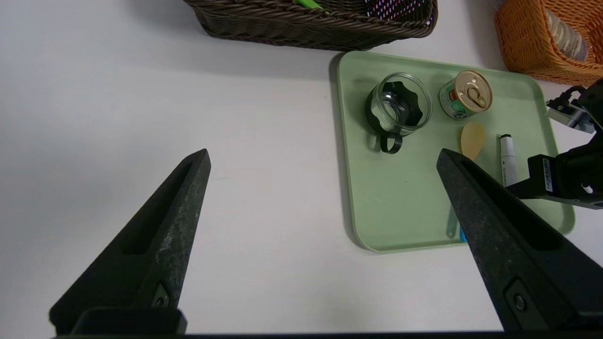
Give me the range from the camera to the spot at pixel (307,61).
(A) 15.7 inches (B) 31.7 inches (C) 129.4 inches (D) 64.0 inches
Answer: A
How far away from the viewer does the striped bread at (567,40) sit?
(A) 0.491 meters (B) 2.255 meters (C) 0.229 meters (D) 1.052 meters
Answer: A
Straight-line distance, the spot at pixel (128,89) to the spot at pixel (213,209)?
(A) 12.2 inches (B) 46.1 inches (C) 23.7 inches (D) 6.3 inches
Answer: D
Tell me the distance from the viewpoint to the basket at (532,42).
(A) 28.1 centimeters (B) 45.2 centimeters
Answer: B
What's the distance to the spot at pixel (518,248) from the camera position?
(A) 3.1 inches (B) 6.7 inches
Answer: A
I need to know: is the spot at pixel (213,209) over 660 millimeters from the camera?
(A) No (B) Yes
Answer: A
